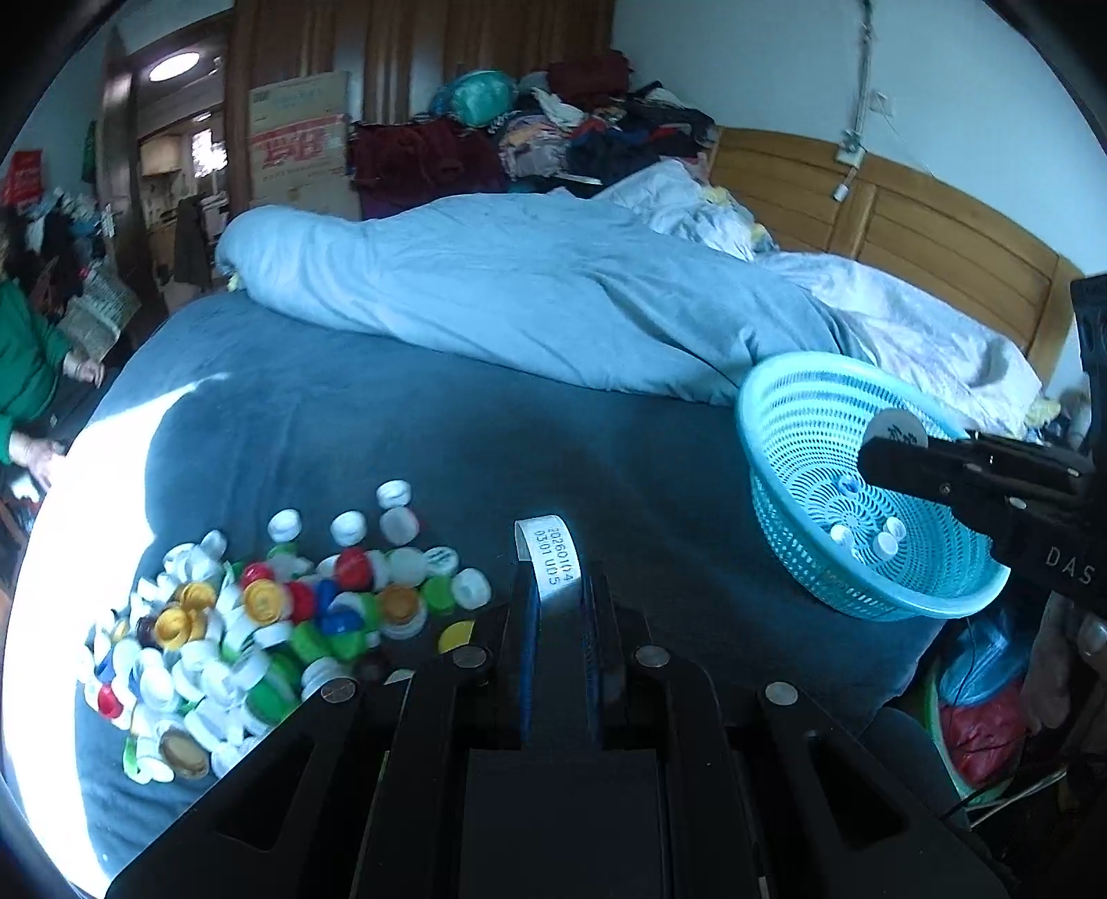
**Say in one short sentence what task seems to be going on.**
Bottle caps are being picked up from a bed and put into a basket.

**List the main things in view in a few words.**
Bottle caps, basket, grippers, bed, duvet, headboard, clothes, cardboard

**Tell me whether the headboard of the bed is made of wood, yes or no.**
Yes, it looks wooden

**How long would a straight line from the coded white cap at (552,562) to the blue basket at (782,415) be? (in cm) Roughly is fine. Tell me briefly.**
Estimated: 44 cm.

